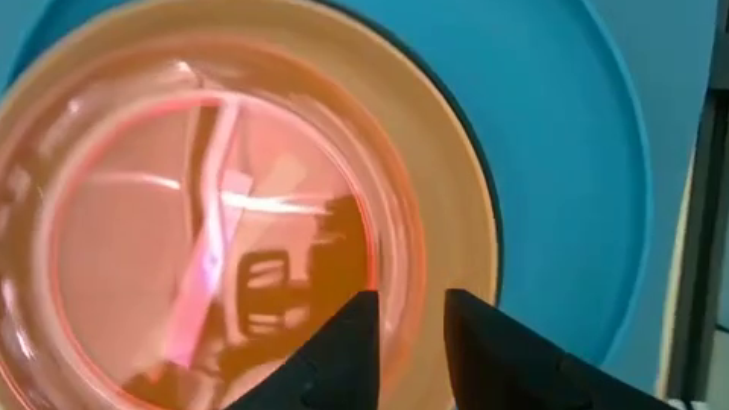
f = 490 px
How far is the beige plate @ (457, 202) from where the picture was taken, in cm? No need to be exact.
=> 17 cm
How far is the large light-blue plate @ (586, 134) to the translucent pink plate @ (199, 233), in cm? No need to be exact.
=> 15 cm
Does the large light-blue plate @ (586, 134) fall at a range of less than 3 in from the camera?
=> nope
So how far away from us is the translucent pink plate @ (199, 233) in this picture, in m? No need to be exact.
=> 0.17 m
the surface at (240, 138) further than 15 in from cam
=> nope
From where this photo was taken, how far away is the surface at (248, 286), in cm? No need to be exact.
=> 17 cm
